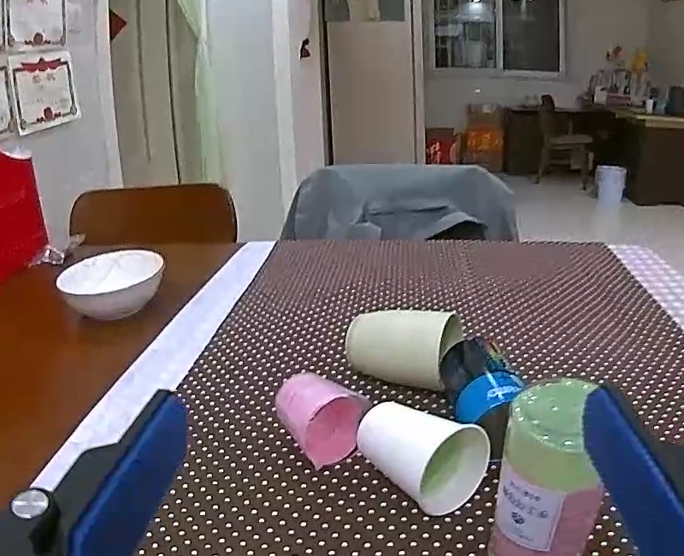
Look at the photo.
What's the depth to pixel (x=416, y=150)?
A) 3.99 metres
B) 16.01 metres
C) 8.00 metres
A)
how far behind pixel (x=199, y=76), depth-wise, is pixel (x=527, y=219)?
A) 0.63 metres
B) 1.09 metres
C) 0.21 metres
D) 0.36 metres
B)
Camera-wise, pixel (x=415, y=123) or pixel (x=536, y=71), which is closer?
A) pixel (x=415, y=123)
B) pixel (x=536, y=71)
A)
